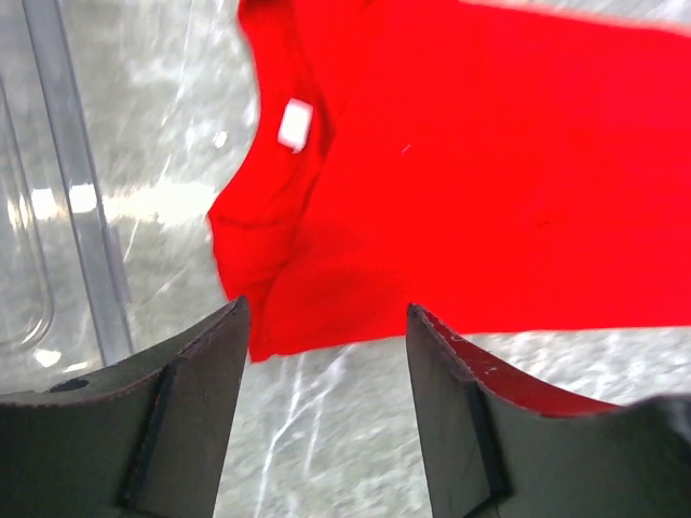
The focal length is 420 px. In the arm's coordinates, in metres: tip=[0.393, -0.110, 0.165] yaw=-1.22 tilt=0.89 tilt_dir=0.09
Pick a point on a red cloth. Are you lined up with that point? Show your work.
Red cloth: pixel (490, 175)
Spot straight below the gripper: (274, 281)
Offset right in the image ~ 0.164 m
Offset up in the image ~ 0.079 m
Image right, in the arm's axes = (cos(yaw), sin(yaw)) = (cos(-1.22), sin(-1.22)) = (0.344, -0.939)
Image up, in the arm's axes = (-sin(yaw), cos(yaw)) = (0.939, 0.344)
Move = offset right * image right + offset up * image up = 0.164 * (0.344, -0.939) + 0.079 * (0.939, 0.344) = (0.131, -0.127) m
Goal = tip + move = (0.393, -0.110) + (0.131, -0.127) = (0.524, -0.237) m
Distance to move = sqrt(0.131**2 + (-0.127)**2) = 0.182 m
Lined up (within 0.02 m)? 0.182 >= 0.02, so no
